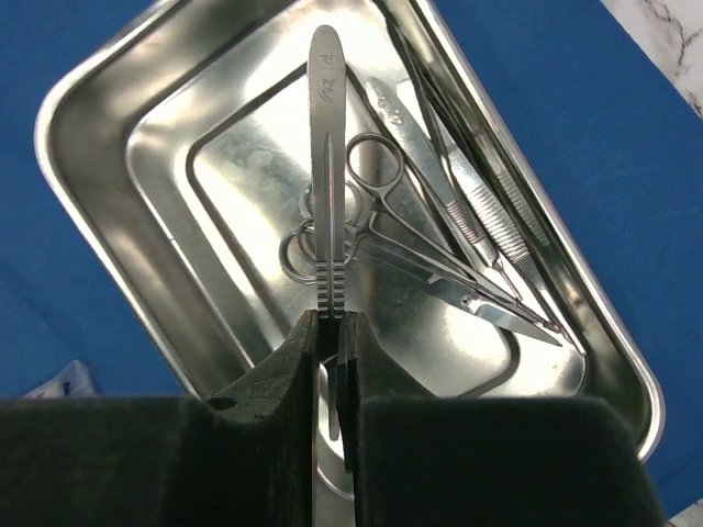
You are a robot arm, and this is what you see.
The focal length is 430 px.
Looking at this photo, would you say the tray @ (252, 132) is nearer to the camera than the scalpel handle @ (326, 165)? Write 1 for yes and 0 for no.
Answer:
0
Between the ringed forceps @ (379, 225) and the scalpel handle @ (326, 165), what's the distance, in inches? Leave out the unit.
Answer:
2.7
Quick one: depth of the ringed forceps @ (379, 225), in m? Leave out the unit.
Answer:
0.199
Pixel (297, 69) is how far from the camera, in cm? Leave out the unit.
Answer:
19.6
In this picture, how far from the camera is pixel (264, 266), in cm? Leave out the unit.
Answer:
21.0
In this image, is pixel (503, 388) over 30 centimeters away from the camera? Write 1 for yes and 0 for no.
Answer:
0
